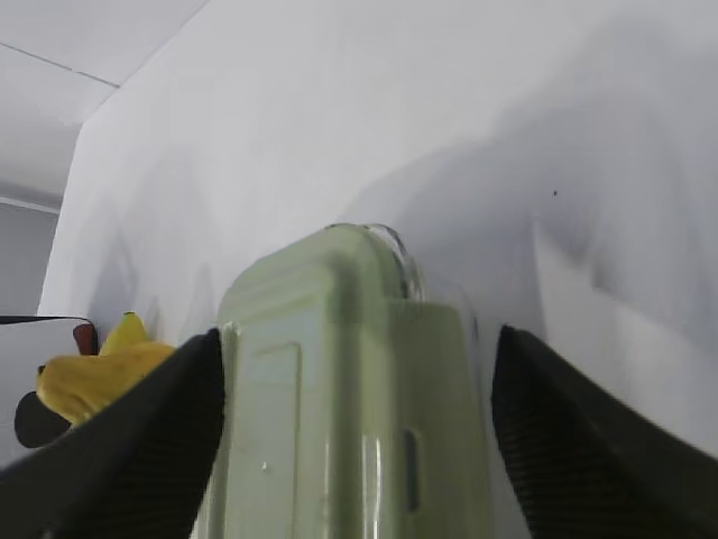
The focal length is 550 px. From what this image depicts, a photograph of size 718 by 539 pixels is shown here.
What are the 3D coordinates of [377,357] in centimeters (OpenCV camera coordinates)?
(0.4, 2.8, 14.3)

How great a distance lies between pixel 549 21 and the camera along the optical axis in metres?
0.197

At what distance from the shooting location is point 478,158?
0.209 metres

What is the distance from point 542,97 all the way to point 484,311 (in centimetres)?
7.7

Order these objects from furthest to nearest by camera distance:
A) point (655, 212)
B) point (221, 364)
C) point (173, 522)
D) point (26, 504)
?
point (655, 212), point (221, 364), point (173, 522), point (26, 504)

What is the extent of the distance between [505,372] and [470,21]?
6.61 inches

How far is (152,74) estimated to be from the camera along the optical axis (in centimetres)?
58.8

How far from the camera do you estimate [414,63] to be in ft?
0.825

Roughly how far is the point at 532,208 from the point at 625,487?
128 millimetres

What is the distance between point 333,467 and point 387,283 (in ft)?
0.162

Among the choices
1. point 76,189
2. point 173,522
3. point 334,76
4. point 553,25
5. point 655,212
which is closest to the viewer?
point 173,522

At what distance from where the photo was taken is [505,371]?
0.111 meters

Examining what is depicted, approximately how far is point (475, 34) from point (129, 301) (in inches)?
15.32

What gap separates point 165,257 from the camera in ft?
1.457

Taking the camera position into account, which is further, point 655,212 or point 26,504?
point 655,212

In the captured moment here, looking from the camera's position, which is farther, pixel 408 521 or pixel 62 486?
pixel 408 521

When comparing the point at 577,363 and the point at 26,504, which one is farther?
the point at 577,363

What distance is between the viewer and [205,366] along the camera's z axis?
106mm

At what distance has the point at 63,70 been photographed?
2.181ft

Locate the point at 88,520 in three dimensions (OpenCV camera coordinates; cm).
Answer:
(-3.1, 3.1, 6.3)

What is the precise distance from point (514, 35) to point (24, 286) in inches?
51.16

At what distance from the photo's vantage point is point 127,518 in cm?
7.4

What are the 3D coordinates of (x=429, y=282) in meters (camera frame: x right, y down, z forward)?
(0.026, 0.013, 0.213)
